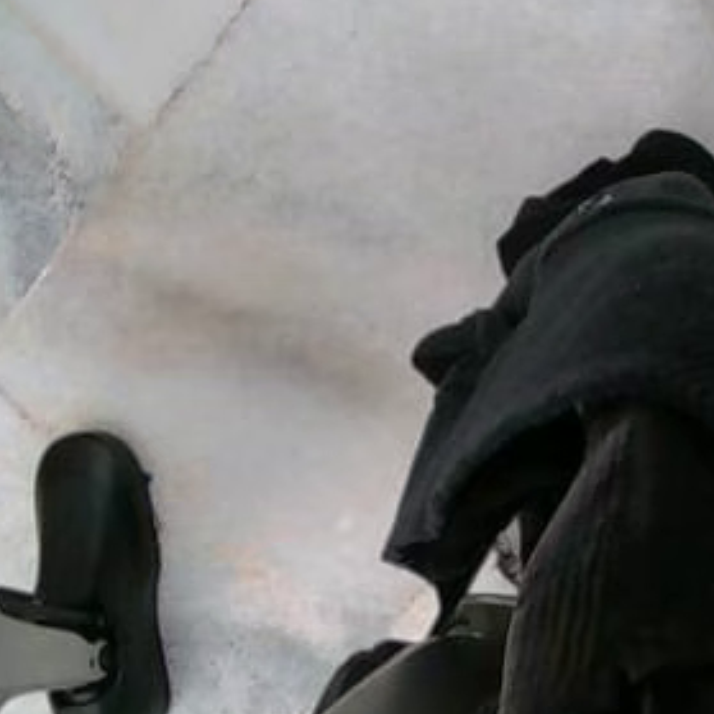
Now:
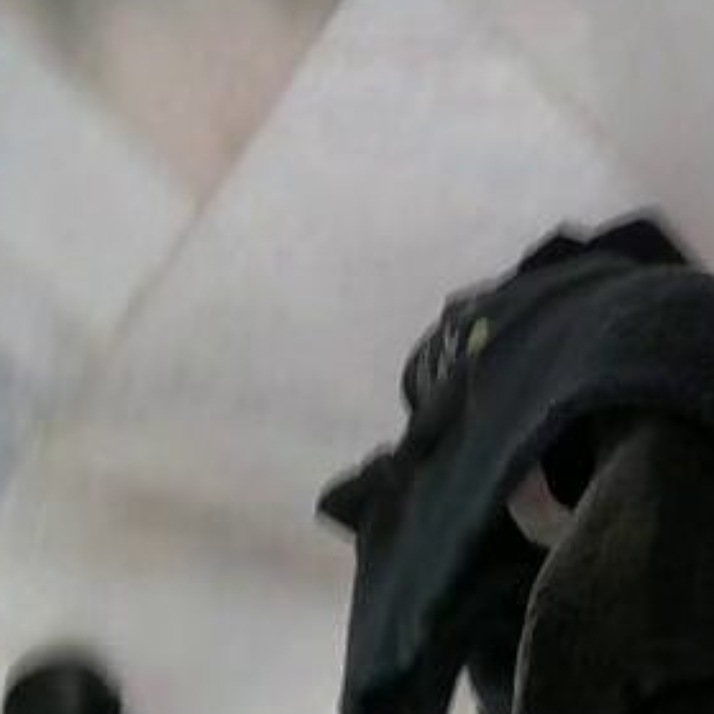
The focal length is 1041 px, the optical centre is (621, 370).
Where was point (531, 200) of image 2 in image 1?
[589, 22]
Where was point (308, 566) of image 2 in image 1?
[333, 380]
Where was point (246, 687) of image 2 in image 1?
[266, 488]
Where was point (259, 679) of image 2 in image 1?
[279, 482]
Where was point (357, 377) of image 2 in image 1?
[396, 189]
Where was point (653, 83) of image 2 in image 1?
out of view
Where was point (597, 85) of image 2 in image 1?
out of view
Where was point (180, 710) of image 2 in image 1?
[200, 503]
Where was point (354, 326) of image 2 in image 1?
[397, 136]
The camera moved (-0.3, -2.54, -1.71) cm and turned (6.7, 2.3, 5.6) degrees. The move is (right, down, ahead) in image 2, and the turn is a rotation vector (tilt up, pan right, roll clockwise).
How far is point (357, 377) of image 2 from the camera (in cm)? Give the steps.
Same point in image 1: (396, 189)
Lens distortion: small
Corrected for the turn = (396, 189) rotated by (-6.7, -2.3, -5.6) degrees = (344, 336)
Disparity in y = 336 - 377 = -41 px
Pixels from centre = 336 - 370 = -34 px
Depth = (focal length * move down - pixels from centre * move ahead) / disparity = (1041 * (-2.54) - (-34) * (-1.71)) / (-41) = (-2644.14 - 58.14) / (-41) = -2702.28 / (-41) = 65.9 cm
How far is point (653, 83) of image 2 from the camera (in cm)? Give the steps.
Same point in image 1: out of view, so can't triangulate
Depth by eye ≈ 68.3 cm
